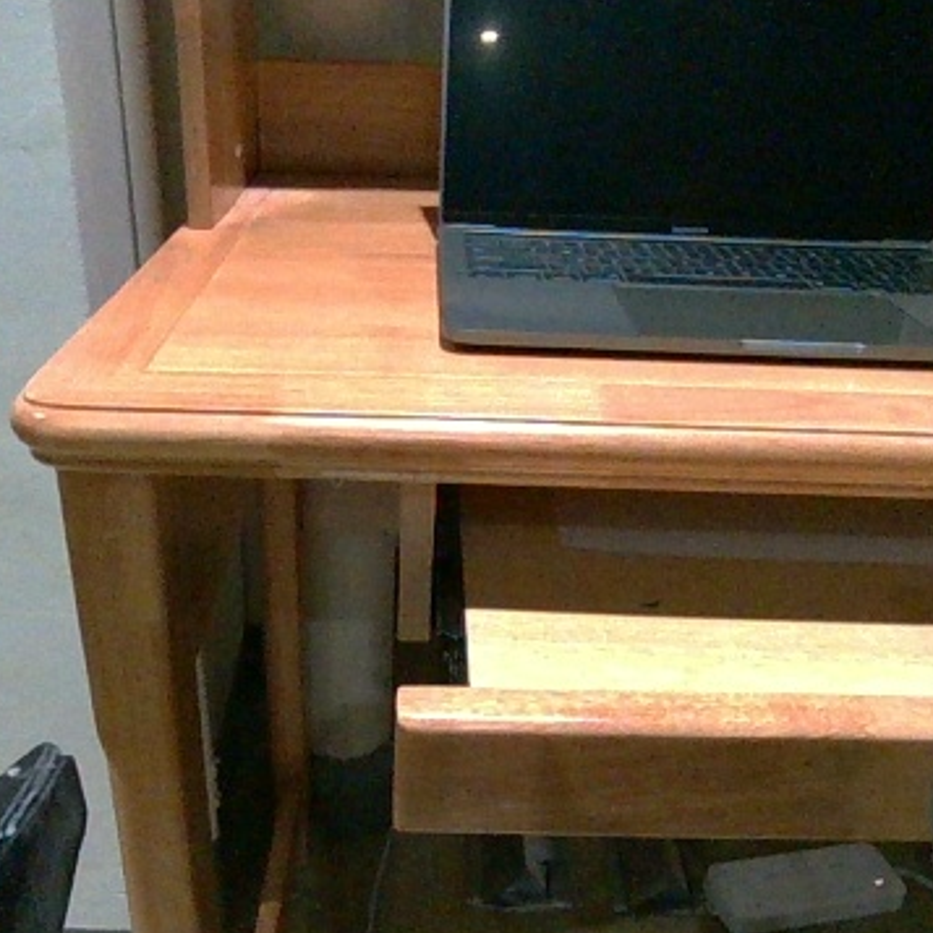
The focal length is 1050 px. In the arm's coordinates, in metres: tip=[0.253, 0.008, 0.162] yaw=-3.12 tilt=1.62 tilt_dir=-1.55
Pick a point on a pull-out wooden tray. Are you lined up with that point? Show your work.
Pull-out wooden tray: pixel (696, 662)
Spot straight below the gripper: below the picture
Error right in the picture ≈ 0.097 m
Error up in the picture ≈ 0.249 m
Picture right, in the arm's axes = (cos(yaw), sin(yaw)) = (cos(-3.12), sin(-3.12)) = (-1.000, -0.022)
Picture up, in the arm's axes = (-sin(yaw), cos(yaw)) = (0.022, -1.000)
Move = error right · picture right + error up · picture up = 0.097 · (-1.000, -0.022) + 0.249 · (0.022, -1.000) = (-0.092, -0.251) m
Target = tip + move = (0.253, 0.008) + (-0.092, -0.251) = (0.161, -0.243) m
Distance to move = √((-0.092)² + (-0.251)²) = 0.267 m
Lined up (within 0.02 m)? 0.267 ≥ 0.02, so no
